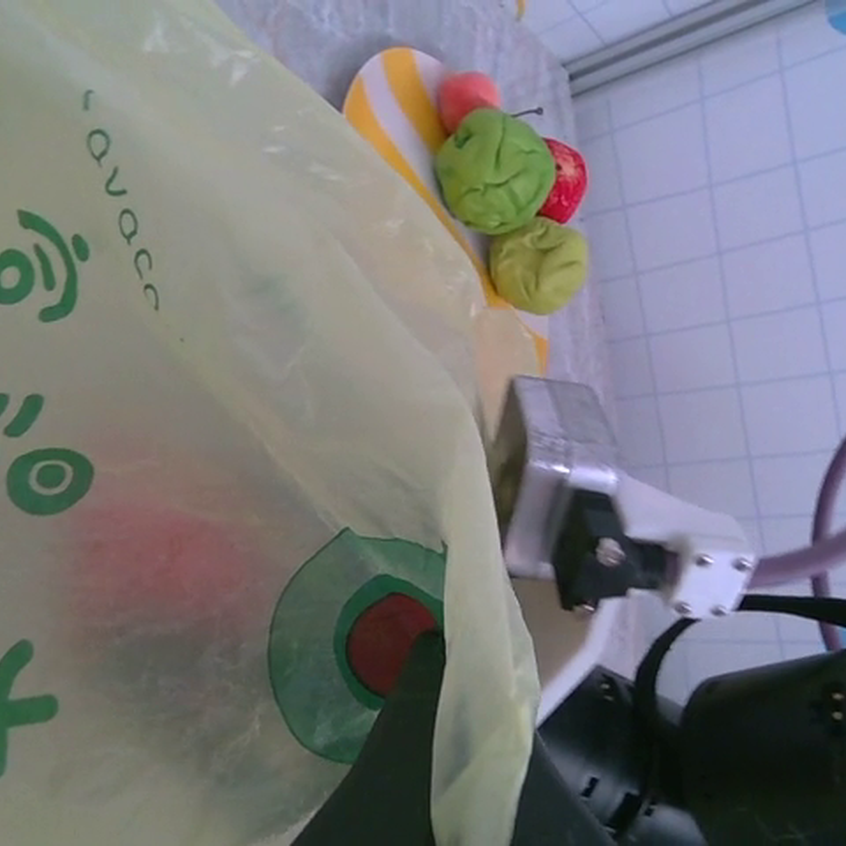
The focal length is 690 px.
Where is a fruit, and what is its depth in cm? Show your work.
Pixel: (571, 180)
Opposite edges: (560, 223), (568, 147)
Span in pixels = √((568 − 560)² + (223 − 147)²) = 76 px
Actual span ≈ 5.2 cm
Depth = focal length × actual span ÷ span in pixels = 690 × 5.2 ÷ 76 = 47.2 cm
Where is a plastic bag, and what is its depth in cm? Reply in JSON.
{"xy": [180, 392], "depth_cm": 20.2}
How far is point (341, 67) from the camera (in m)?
0.38
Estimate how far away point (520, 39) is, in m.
0.62
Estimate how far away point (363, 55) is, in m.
0.41
